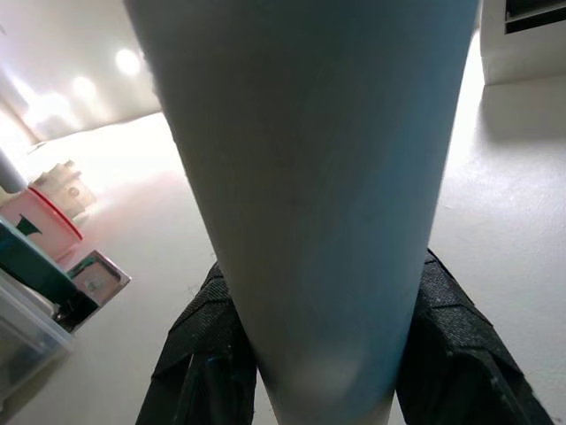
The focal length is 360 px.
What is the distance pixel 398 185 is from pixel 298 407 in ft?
0.162

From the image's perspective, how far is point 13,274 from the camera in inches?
21.86

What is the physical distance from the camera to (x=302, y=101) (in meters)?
0.054

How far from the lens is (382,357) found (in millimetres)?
63

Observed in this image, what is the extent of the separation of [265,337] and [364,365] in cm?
1.8

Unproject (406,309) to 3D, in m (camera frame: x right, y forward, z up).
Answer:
(0.021, 0.060, -0.017)

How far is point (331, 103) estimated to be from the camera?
0.054 meters

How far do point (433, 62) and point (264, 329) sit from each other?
0.050 meters

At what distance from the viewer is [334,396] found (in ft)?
0.218

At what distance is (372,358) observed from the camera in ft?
0.204

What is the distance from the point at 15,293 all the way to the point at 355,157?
65.2cm

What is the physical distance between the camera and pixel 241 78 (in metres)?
0.054

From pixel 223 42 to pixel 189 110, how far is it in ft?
0.039

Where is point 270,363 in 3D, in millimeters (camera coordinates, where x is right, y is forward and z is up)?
(-3, 67, -29)

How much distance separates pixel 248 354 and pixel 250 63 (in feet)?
0.176

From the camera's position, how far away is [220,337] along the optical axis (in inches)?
2.49

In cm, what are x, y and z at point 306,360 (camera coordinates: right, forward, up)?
(0.4, 6.1, -2.6)

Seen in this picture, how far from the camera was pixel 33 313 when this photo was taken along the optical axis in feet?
1.795
